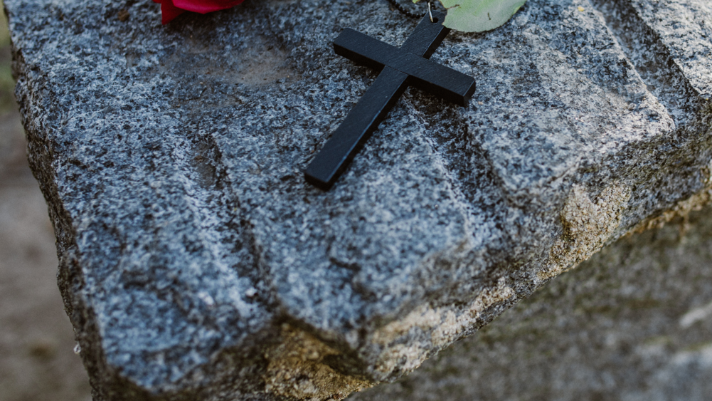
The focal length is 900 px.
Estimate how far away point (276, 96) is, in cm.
32.3
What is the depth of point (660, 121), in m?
0.314
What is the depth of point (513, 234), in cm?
29.9
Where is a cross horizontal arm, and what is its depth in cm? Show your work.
Pixel: (406, 65)
Opposite edges: (336, 37), (473, 92)
Span in pixels = √((473 − 336)² + (92 − 37)²) = 148 px
Physical span ≈ 5.2 cm
Depth = focal length × physical span / span in pixels = 900 × 5.2 / 148 = 31.6 cm
